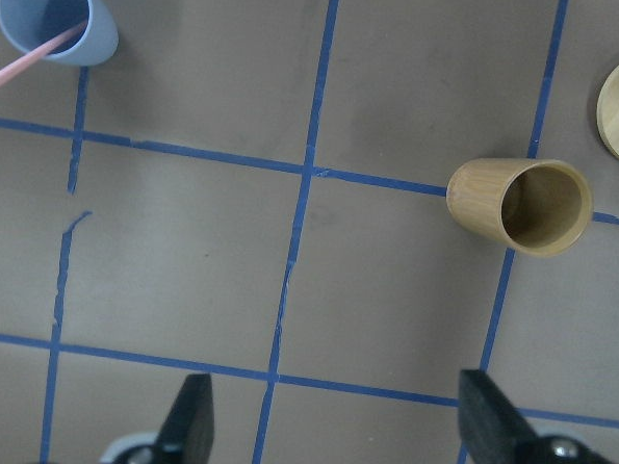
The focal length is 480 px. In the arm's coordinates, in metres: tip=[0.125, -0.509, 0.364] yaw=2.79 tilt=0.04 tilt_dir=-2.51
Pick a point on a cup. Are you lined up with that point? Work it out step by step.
Cup: pixel (532, 204)
Where the gripper would land: (301, 241)
Offset right in the picture ≈ 0.241 m
Offset up in the picture ≈ 0.037 m
Picture right, in the arm's axes = (cos(yaw), sin(yaw)) = (cos(2.79), sin(2.79)) = (-0.939, 0.344)
Picture up, in the arm's axes = (-sin(yaw), cos(yaw)) = (-0.344, -0.939)
Move = offset right × picture right + offset up × picture up = 0.241 × (-0.939, 0.344) + 0.037 × (-0.344, -0.939) = (-0.239, 0.048) m
Target = tip + move = (0.125, -0.509) + (-0.239, 0.048) = (-0.114, -0.461) m
Length of the move = √((-0.239)² + 0.048²) = 0.244 m
Lined up (within 0.02 m)? 0.244 ≥ 0.02, so no
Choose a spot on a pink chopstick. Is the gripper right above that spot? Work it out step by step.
Pink chopstick: pixel (5, 74)
Where the gripper would land: (301, 241)
Offset right in the picture ≈ -0.219 m
Offset up in the picture ≈ 0.150 m
Picture right, in the arm's axes = (cos(yaw), sin(yaw)) = (cos(2.79), sin(2.79)) = (-0.939, 0.344)
Picture up, in the arm's axes = (-sin(yaw), cos(yaw)) = (-0.344, -0.939)
Move = offset right × picture right + offset up × picture up = -0.219 × (-0.939, 0.344) + 0.150 × (-0.344, -0.939) = (0.154, -0.216) m
Target = tip + move = (0.125, -0.509) + (0.154, -0.216) = (0.279, -0.725) m
Length of the move = √(0.154² + (-0.216)²) = 0.265 m
Lined up (within 0.02 m)? 0.265 ≥ 0.02, so no
